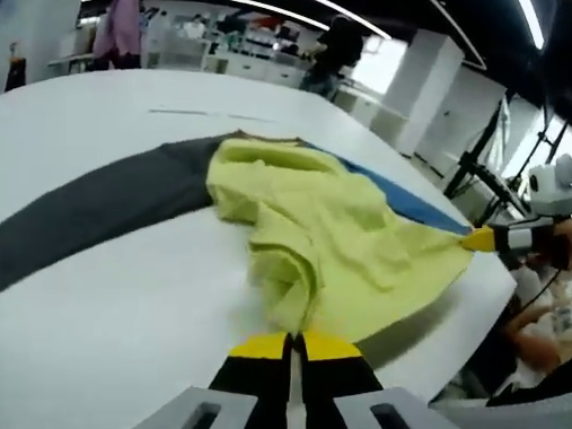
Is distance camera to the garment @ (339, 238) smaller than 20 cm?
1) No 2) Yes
1)
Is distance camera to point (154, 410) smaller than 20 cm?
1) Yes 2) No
1)
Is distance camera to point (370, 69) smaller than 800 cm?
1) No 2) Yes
2)
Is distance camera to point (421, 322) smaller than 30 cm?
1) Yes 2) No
1)
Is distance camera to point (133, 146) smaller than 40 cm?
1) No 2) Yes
2)
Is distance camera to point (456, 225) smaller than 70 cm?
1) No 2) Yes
2)
